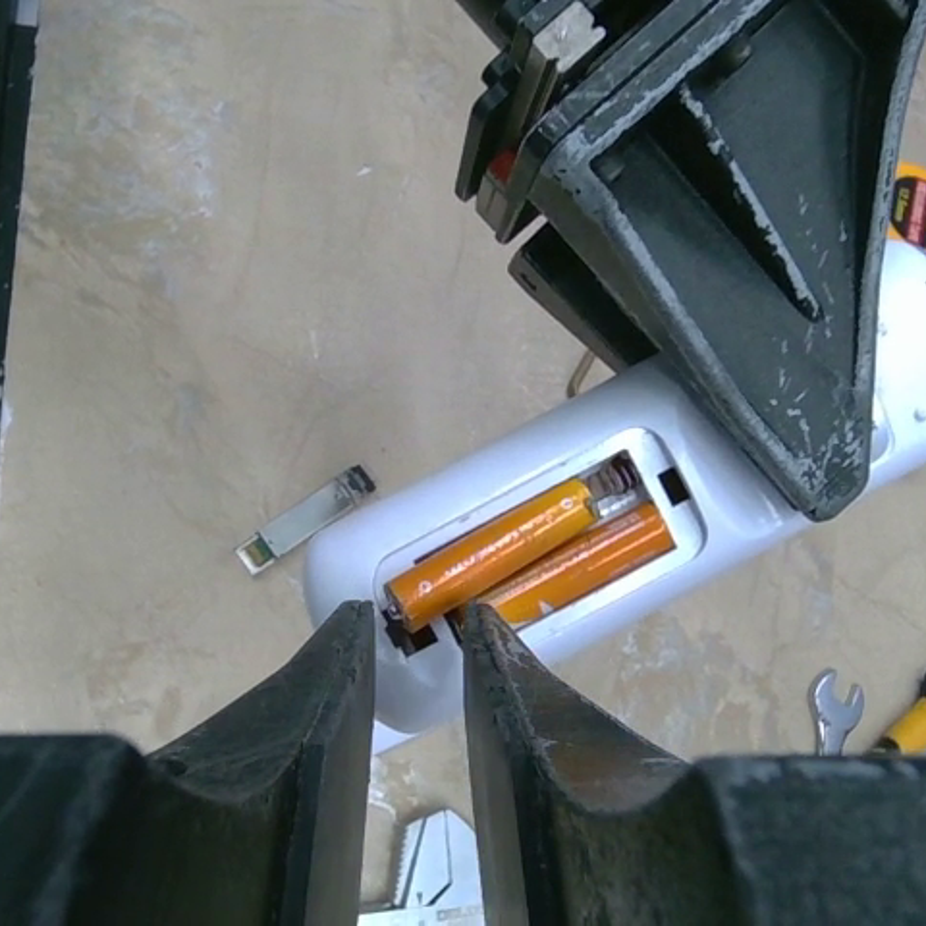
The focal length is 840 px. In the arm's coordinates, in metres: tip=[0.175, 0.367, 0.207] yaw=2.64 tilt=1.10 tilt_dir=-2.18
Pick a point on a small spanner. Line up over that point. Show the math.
Small spanner: pixel (838, 714)
Where the gripper would land: (416, 624)
Gap right in the picture ≈ 0.222 m
Gap up in the picture ≈ -0.016 m
Picture right, in the arm's axes = (cos(yaw), sin(yaw)) = (cos(2.64), sin(2.64)) = (-0.877, 0.481)
Picture up, in the arm's axes = (-sin(yaw), cos(yaw)) = (-0.481, -0.877)
Move = gap right × picture right + gap up × picture up = 0.222 × (-0.877, 0.481) + (-0.016) × (-0.481, -0.877) = (-0.187, 0.121) m
Target = tip + move = (0.175, 0.367) + (-0.187, 0.121) = (-0.012, 0.488) m
Length of the move = √((-0.187)² + 0.121²) = 0.223 m
Lined up to begin with (within 0.02 m)? 0.223 ≥ 0.02, so no
